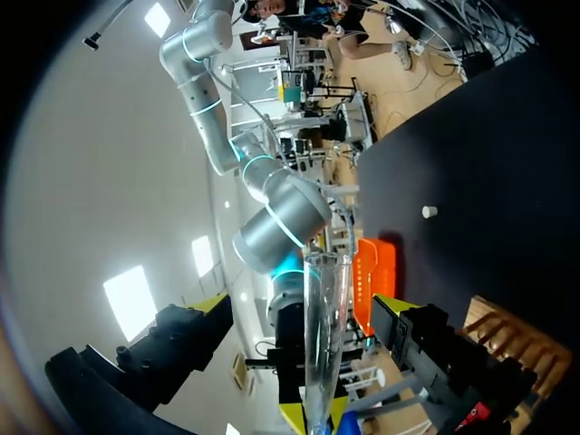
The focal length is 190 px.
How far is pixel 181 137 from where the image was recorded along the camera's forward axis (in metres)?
2.408

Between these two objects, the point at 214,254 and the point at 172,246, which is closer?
the point at 172,246

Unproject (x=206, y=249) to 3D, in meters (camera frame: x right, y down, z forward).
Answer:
(-1.632, 0.397, 3.073)

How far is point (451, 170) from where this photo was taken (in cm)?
23.7

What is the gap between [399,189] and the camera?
429 millimetres

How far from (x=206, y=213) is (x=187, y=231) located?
0.821 m

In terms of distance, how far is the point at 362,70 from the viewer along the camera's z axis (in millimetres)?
1660

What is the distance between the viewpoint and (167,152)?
6.724ft

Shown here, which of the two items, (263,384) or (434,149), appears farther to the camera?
(263,384)

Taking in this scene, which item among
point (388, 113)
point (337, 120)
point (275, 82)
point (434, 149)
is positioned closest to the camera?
point (434, 149)

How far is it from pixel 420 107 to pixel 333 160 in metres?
2.834

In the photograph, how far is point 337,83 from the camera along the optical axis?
2.605m

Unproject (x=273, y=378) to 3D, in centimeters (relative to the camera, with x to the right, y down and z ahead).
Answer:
(-72.2, 414.4, 403.7)

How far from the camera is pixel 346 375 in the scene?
2280 millimetres

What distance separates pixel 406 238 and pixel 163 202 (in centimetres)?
257.7

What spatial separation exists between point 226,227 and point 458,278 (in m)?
4.308

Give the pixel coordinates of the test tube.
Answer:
(323, 344)

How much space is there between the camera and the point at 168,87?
1764 millimetres
